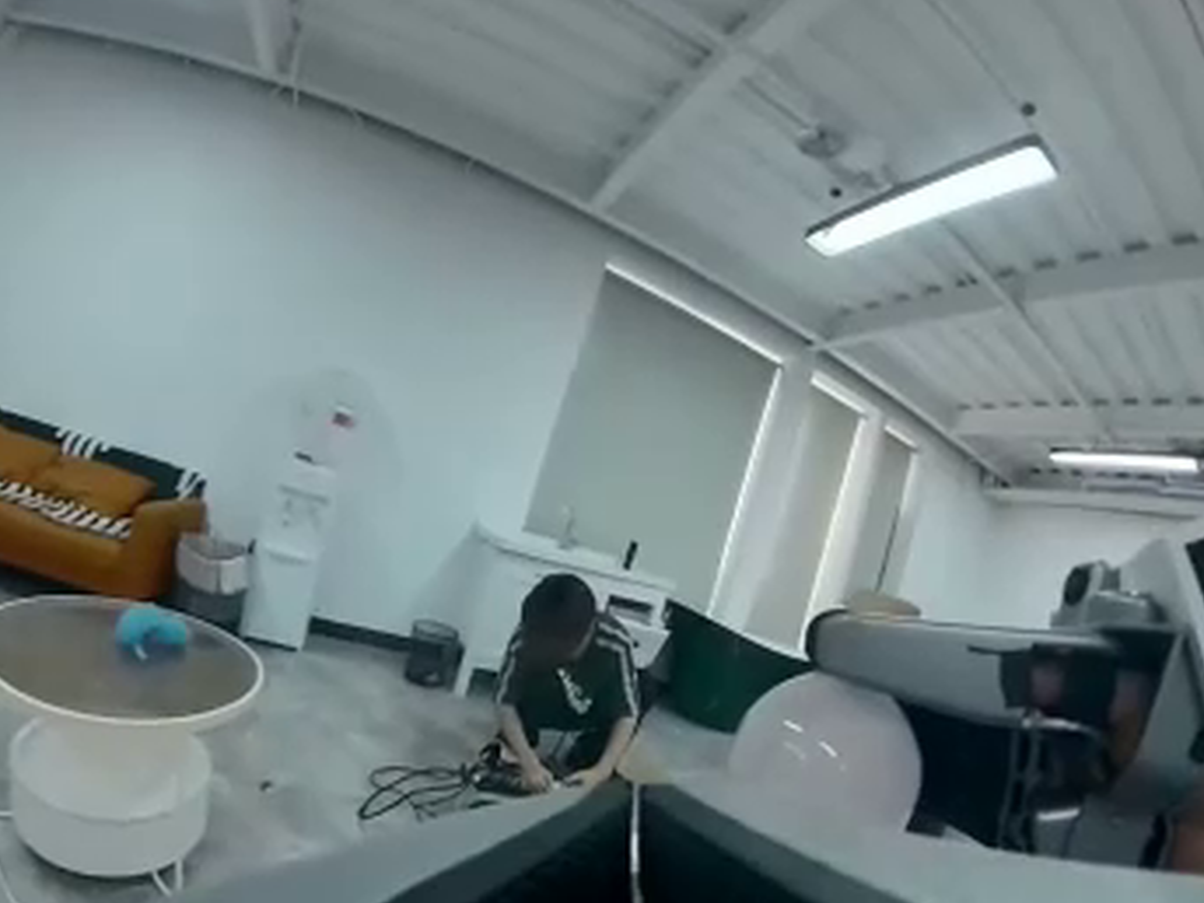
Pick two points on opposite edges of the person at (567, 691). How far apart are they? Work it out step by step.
True span ≈ 50.0 cm
Edge pixels: (497, 674), (636, 709)
Apparent span = √((636 − 497)² + (709 − 674)²) = 143 px
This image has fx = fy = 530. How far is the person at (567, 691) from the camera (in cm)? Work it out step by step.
Depth = focal length × true span ÷ apparent span = 530 × 50.0 ÷ 143 = 185.3 cm
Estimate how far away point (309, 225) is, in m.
2.29
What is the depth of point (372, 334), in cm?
251.8
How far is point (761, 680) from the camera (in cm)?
311.4
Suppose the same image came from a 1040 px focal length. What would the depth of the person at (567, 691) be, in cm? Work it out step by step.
Depth = focal length × true span ÷ apparent span = 1040 × 50.0 ÷ 143 = 363.6 cm
